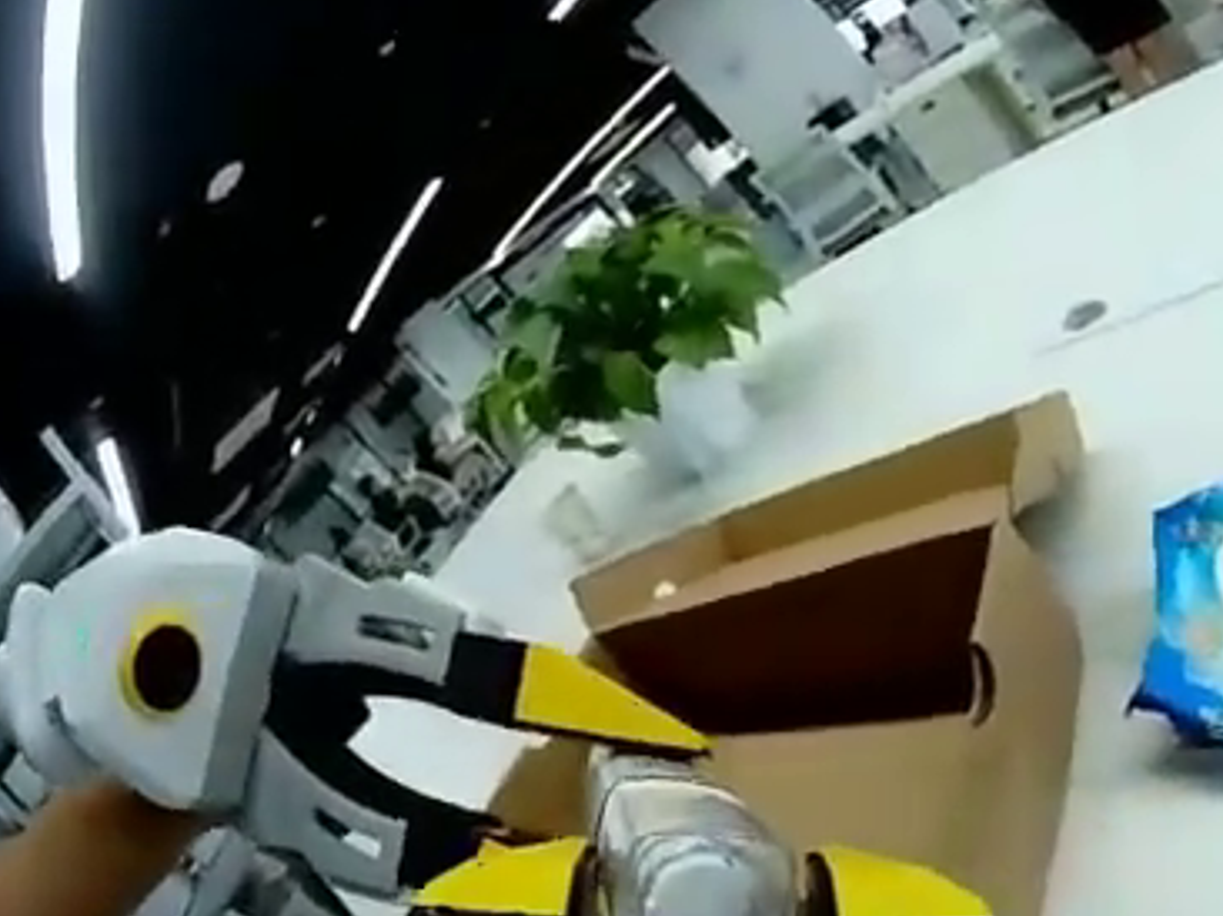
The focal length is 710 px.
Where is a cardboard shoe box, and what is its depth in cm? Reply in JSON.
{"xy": [870, 636], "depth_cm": 32.9}
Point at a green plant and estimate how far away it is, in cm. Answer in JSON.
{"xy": [669, 292], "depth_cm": 72.2}
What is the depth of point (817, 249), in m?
3.25
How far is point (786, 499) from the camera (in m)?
0.52
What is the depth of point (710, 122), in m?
5.31
